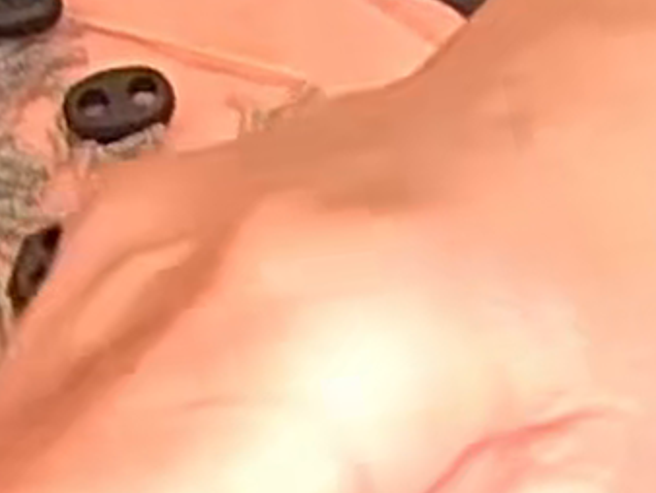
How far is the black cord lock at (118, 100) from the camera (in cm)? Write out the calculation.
Edge pixels: (64, 121), (172, 85)
Physical span: about 2.3 cm
Span in pixels = sqrt((172 - 64)^2 + (121 - 85)^2) = 114 px
Focal length: about 1550 px
Distance from the camera = focal length * physical span / span in pixels = 1550 * 2.3 / 114 = 31.3 cm
